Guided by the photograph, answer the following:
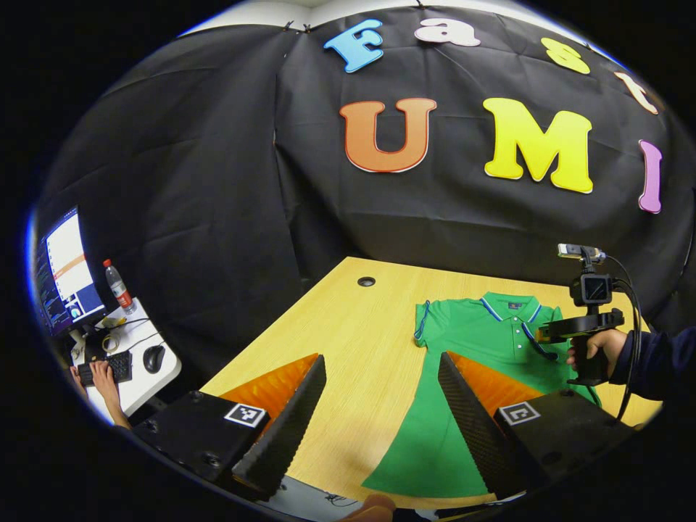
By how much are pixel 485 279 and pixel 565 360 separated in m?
0.389

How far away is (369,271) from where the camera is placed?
0.741 meters

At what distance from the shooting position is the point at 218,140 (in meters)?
0.551

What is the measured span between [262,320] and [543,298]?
0.990 metres

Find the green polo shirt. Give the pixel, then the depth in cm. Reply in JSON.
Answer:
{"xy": [482, 348], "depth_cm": 38.3}

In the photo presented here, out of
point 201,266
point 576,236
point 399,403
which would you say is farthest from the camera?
point 201,266

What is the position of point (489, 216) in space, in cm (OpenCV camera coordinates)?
(39.8, -15.0, 56.4)

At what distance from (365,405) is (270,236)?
0.680 metres

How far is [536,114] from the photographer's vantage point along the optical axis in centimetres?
35.7

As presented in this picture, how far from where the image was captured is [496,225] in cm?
55.9

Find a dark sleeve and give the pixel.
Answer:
(660, 359)

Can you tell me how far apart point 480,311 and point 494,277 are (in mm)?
213

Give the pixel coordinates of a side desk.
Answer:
(141, 366)

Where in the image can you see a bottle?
(117, 284)

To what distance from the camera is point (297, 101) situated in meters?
0.617

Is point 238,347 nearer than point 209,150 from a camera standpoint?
No

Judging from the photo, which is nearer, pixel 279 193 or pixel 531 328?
pixel 531 328

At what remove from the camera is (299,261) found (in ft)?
3.062

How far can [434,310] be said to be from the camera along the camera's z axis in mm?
525

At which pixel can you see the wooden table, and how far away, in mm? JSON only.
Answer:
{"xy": [351, 340], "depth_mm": 467}

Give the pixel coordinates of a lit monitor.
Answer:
(66, 271)

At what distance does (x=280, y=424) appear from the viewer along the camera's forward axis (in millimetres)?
70

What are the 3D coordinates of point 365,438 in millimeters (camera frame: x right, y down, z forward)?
(10, 300, 250)
